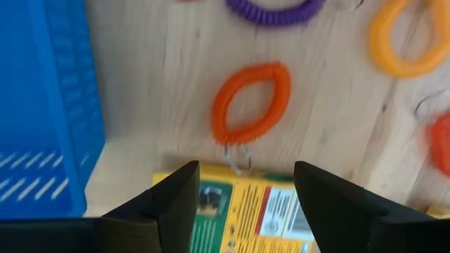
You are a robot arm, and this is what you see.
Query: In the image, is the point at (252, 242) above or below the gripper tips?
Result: below
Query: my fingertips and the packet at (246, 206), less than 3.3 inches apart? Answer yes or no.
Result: yes
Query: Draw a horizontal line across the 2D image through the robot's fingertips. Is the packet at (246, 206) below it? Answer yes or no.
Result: yes
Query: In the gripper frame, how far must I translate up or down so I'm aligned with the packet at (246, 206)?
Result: 1.8 inches down
